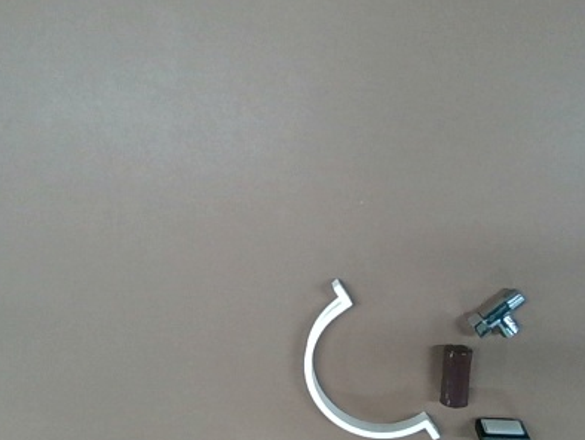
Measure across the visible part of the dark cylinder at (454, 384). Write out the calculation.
True span ≈ 6.4 cm
Opposite edges: (453, 406), (458, 345)
Span in the image = √((458 − 453)² + (406 − 345)²) = 61 px
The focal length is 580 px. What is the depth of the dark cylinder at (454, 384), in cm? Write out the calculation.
Distance = focal length × true span ÷ span in the image = 580 × 6.4 ÷ 61 = 60.9 cm
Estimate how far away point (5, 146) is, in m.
0.592
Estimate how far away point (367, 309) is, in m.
0.608
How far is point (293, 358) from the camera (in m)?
0.625
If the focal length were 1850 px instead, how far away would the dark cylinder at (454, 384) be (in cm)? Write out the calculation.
Distance = focal length × true span ÷ span in the image = 1850 × 6.4 ÷ 61 = 194.1 cm
